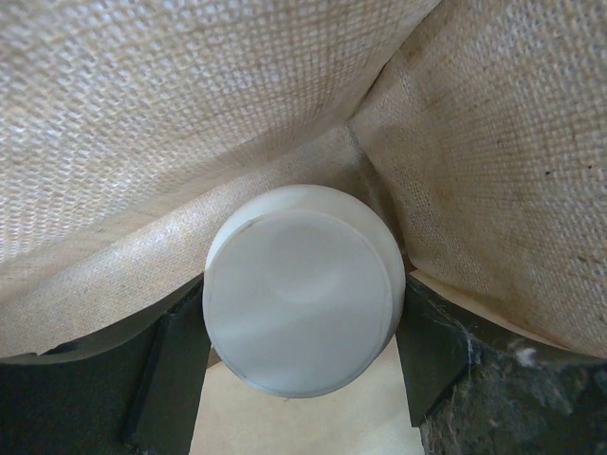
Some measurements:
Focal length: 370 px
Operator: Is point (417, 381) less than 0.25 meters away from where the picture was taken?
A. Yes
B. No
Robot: A
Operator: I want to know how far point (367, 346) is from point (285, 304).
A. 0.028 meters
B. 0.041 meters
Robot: A
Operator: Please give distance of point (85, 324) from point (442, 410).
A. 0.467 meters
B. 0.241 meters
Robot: B
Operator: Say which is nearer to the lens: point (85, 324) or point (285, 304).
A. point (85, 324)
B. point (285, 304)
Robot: B
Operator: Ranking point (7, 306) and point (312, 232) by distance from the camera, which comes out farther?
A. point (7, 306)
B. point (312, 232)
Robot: A
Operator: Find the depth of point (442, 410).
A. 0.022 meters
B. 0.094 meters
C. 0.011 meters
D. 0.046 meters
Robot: B
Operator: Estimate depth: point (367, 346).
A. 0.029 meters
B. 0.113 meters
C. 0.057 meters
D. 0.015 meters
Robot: B
